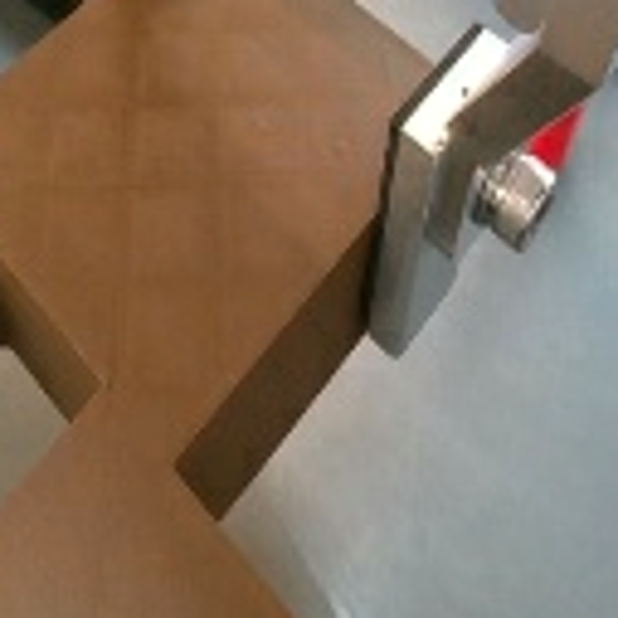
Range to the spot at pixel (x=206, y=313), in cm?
Roughly 11.4 cm.

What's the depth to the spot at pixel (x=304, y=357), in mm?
Roughly 125 mm.

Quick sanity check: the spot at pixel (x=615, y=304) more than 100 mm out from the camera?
Yes.

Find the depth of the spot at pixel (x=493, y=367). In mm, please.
Roughly 228 mm.

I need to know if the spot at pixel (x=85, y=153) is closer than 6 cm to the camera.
No.

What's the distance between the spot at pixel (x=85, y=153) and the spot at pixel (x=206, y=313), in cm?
Roughly 3.2 cm.

